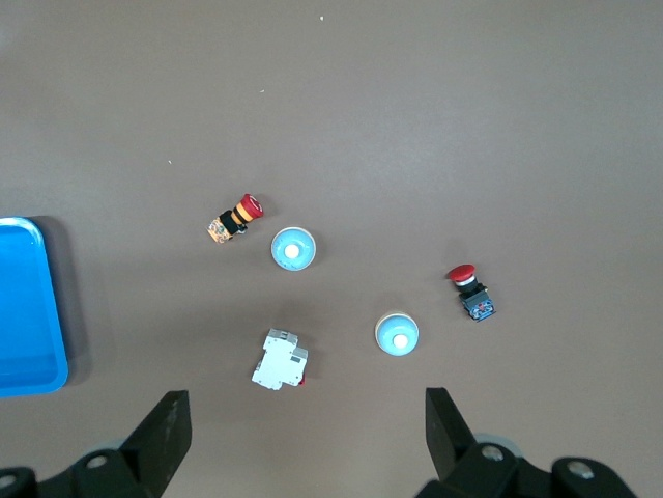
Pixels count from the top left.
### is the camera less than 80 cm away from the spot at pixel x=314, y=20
Yes.

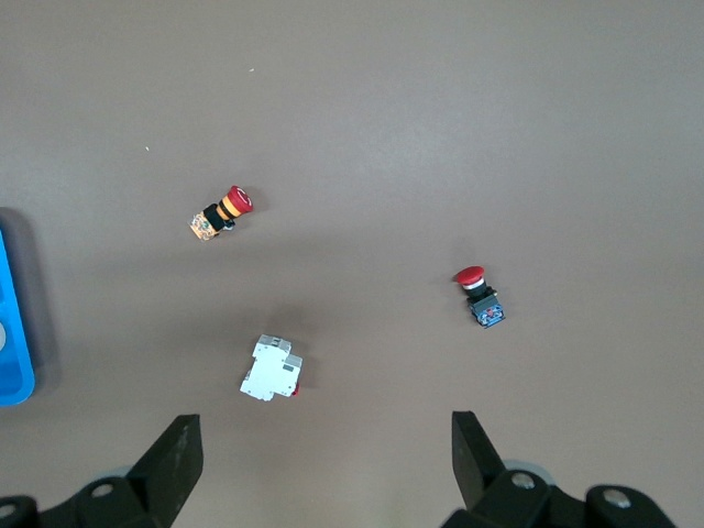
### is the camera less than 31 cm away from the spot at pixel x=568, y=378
No.

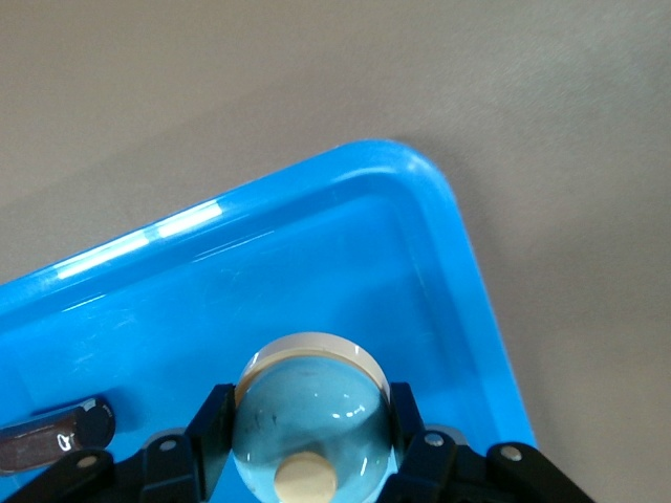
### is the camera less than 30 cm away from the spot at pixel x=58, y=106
Yes.

